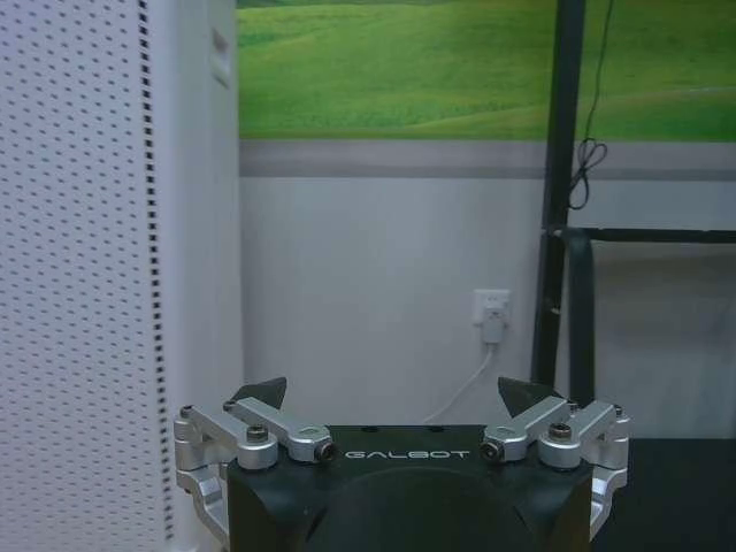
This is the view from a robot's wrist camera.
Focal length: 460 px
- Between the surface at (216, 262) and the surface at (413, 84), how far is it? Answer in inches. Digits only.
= 24.1
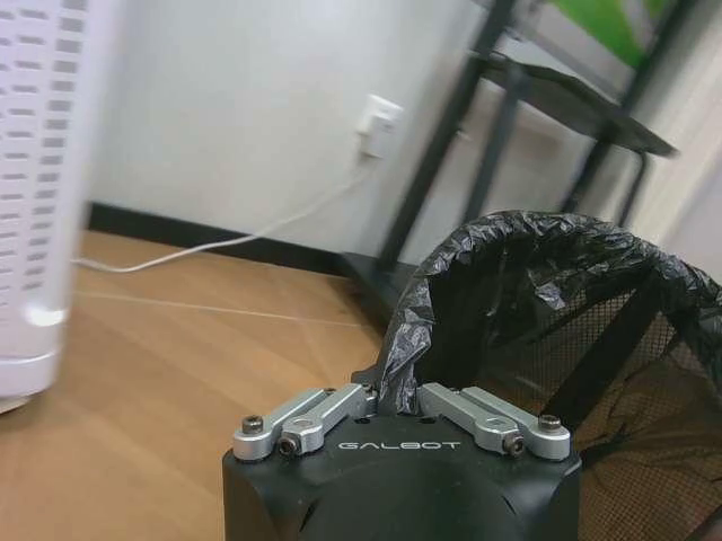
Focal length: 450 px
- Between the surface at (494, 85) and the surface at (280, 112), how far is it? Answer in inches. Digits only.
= 21.0
